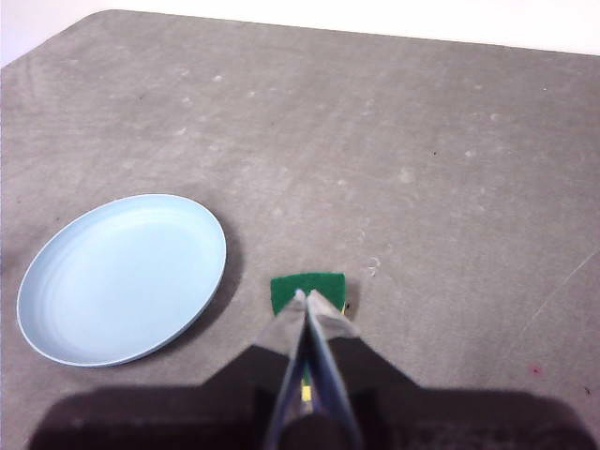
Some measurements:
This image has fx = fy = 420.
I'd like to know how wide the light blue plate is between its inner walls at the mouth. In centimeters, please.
Approx. 19.4 cm
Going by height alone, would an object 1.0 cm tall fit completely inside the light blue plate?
Yes
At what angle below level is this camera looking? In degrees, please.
Approx. 48°
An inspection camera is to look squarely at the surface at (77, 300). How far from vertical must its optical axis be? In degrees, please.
Approx. 1°
